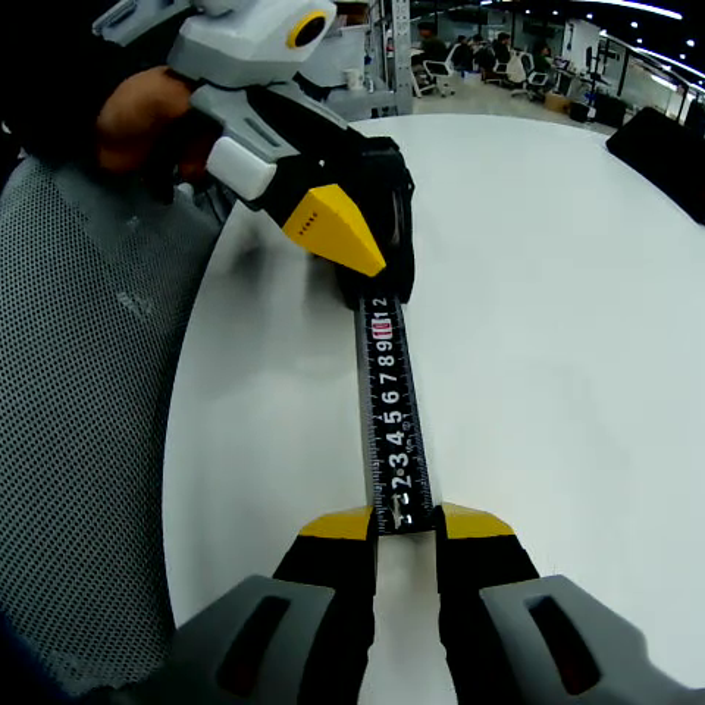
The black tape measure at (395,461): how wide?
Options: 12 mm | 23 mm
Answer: 23 mm
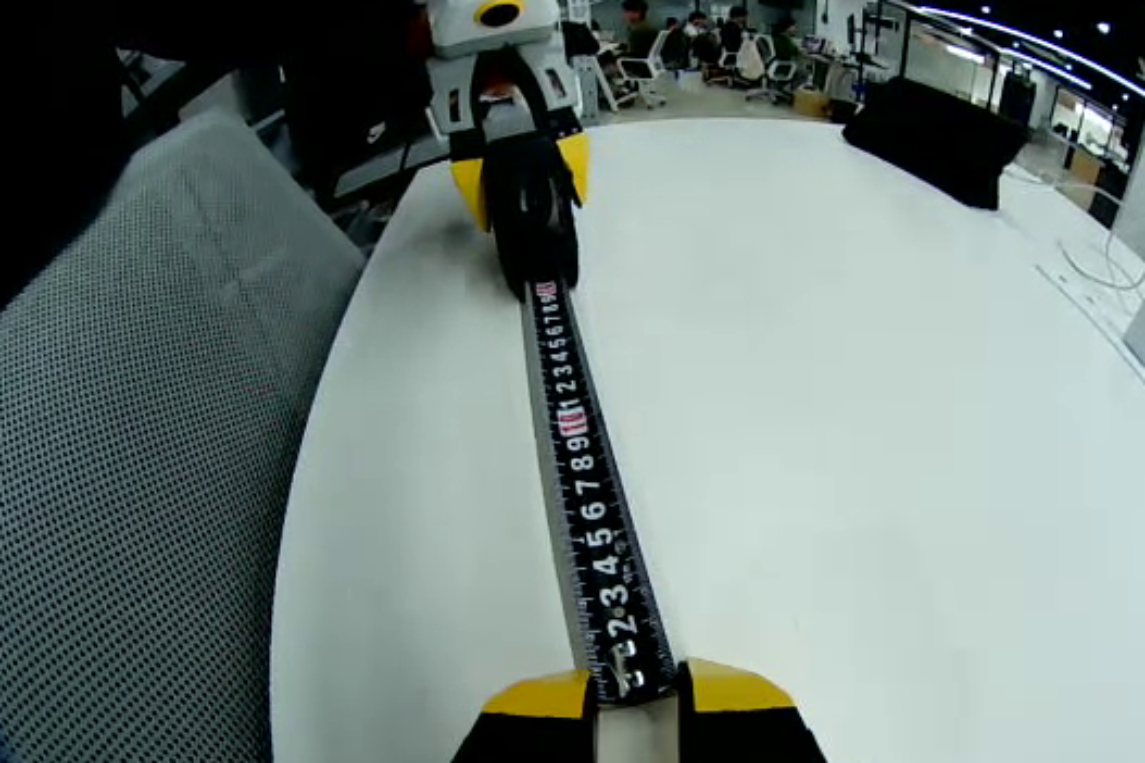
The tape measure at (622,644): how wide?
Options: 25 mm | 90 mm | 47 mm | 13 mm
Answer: 25 mm
